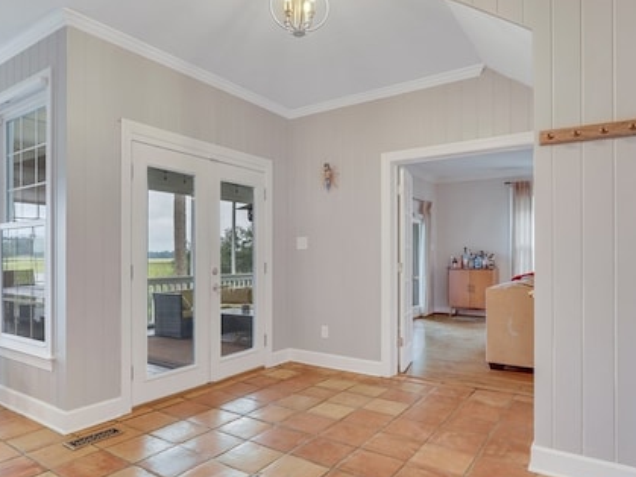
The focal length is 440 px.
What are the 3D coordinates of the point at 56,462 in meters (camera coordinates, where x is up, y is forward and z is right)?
(-1.22, 2.26, -1.43)

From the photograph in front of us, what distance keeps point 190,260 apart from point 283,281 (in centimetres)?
122

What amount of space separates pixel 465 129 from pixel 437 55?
2.07 feet

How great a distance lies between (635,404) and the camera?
2.14 meters

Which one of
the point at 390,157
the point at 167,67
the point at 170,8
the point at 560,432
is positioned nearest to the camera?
the point at 560,432

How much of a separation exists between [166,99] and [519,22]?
2445mm

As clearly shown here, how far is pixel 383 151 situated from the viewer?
4132 millimetres

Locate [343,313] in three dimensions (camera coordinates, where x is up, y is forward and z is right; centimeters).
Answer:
(-74, 429, 24)

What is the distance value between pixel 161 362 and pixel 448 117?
10.1ft

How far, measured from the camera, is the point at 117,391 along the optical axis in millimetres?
2946

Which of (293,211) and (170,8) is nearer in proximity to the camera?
(170,8)

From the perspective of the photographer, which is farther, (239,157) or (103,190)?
(239,157)

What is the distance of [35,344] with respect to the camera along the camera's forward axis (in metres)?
2.92

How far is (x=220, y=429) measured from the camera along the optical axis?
9.09ft

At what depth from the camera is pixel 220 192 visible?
3.94 metres

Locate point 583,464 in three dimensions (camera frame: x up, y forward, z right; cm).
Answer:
(-113, 223, 131)

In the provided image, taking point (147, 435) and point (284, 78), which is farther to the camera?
point (284, 78)

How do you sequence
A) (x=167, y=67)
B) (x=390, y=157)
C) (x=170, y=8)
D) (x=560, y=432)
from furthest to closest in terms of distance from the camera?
(x=390, y=157)
(x=167, y=67)
(x=170, y=8)
(x=560, y=432)

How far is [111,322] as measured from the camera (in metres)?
2.93

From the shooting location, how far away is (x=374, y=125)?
165 inches

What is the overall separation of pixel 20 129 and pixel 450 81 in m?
3.42

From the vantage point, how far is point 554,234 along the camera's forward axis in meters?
2.35

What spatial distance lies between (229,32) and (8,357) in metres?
2.84
